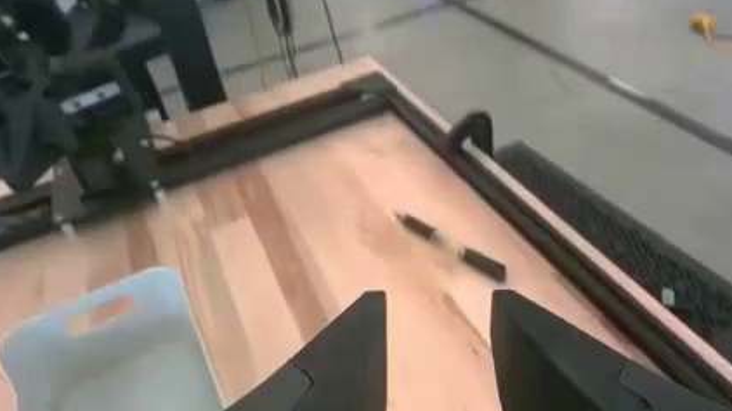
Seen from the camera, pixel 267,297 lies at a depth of 53 centimeters.
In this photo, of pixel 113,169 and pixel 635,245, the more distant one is pixel 635,245.
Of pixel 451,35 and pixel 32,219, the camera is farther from pixel 451,35.
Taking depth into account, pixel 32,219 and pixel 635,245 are 82 centimeters apart.
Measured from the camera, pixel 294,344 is 48 centimeters away.
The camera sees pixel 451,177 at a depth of 62 centimeters.
